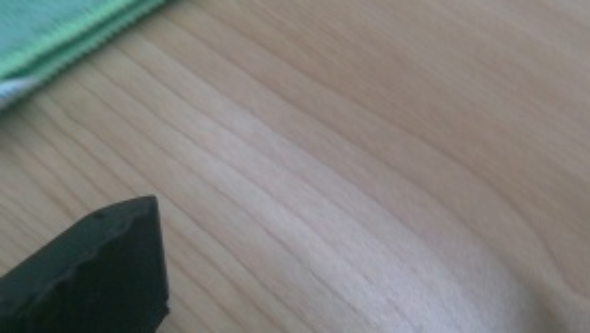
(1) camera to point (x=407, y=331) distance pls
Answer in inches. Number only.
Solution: 4.2
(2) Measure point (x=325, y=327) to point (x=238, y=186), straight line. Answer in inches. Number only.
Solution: 1.8
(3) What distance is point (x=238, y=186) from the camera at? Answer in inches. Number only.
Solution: 5.1
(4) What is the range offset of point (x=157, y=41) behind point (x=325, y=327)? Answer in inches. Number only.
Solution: 2.0
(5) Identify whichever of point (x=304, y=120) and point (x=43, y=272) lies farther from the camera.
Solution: point (x=304, y=120)
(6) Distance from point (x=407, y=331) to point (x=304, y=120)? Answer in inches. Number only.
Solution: 2.6
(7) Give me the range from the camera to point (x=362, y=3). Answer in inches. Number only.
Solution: 6.4
